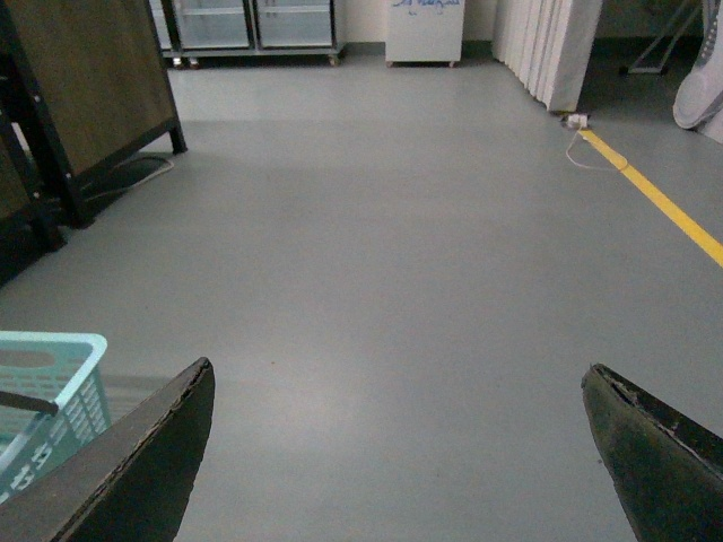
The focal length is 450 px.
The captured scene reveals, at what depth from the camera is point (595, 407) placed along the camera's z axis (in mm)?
95

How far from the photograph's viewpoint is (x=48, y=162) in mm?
1224

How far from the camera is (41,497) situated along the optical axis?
6.2 centimetres

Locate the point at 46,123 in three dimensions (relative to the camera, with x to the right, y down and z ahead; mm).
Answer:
(-830, -403, 1173)

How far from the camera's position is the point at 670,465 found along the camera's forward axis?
7.5 cm

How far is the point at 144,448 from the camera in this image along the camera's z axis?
0.235 feet

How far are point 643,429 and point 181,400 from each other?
84mm

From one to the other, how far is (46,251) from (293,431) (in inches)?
38.14

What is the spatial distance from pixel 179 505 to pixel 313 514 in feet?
2.038

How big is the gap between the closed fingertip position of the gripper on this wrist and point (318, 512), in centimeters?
62.0

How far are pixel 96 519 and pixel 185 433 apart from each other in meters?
0.023

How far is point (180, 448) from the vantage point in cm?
8.2

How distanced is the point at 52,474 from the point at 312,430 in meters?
0.719

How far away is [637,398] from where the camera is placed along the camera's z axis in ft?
0.276

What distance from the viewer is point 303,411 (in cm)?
78.0

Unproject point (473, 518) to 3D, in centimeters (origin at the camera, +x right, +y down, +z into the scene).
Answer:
(15.4, 33.5, 61.6)

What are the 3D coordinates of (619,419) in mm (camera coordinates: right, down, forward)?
(50, 28, 87)

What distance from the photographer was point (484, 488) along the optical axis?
0.652m

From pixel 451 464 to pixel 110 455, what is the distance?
2.272ft
